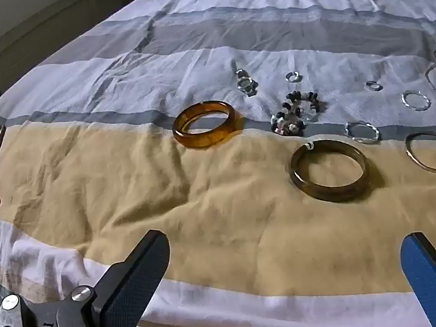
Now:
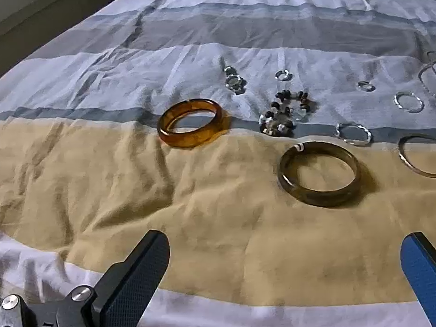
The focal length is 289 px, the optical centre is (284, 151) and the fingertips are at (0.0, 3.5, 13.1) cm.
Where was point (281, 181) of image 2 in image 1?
[292, 178]
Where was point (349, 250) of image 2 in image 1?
[357, 243]
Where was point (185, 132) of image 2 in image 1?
[200, 133]
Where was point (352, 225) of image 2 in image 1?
[360, 219]
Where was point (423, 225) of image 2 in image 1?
[429, 219]
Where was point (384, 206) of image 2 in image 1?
[391, 200]
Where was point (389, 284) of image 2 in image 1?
[396, 275]
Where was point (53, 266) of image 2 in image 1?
[72, 262]
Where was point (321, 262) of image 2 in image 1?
[331, 255]
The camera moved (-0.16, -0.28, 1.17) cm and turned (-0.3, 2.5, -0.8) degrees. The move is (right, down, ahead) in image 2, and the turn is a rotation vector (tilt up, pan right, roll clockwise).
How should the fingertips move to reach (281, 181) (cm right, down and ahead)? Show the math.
Same point in image 1: (292, 178)
Lens distortion: small
With the camera's turn undone = (292, 178) rotated by (0.3, -2.5, 0.8) degrees = (279, 176)
Parallax in y = 176 - 181 = -5 px, too small to triangulate
Estimated depth ~ 24.5 cm
Right of the camera = (x - centre x) * depth / focal length = (281 - 284) * 24.5 / 289 = -0.3 cm
Down from the camera = (y - centre y) * depth / focal length = (181 - 151) * 24.5 / 289 = 2.5 cm
From the fingertips = (right, down, depth) - fingertips = (-0.3, 2.5, 24.5) - (0.0, 3.5, 13.1) = (-0.3, -1.0, 11.4) cm
Between the fingers? no
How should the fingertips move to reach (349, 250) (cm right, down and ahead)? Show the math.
Same point in image 1: (357, 243)
Lens distortion: small
With the camera's turn undone = (357, 243) rotated by (0.3, -2.5, 0.8) degrees = (342, 241)
Parallax in y = 241 - 250 = -9 px, too small to triangulate
Estimated depth ~ 19.5 cm
Right of the camera ~ 4.7 cm
Down from the camera ~ 7.0 cm
From the fingertips = (right, down, depth) - fingertips = (4.7, 7.0, 19.5) - (0.0, 3.5, 13.1) = (4.7, 3.5, 6.4) cm
Between the fingers? no
